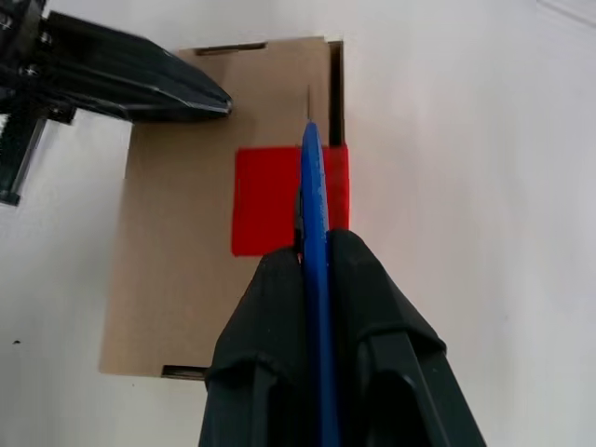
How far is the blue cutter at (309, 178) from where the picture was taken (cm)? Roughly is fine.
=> 9 centimetres, roughly.
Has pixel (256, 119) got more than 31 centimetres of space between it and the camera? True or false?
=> False
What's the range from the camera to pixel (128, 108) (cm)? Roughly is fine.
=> Somewhere near 14 centimetres.
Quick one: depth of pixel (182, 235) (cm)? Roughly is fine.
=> 14 centimetres, roughly.
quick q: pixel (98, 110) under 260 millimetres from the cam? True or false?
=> True
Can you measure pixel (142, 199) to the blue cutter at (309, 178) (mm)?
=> About 81 millimetres.
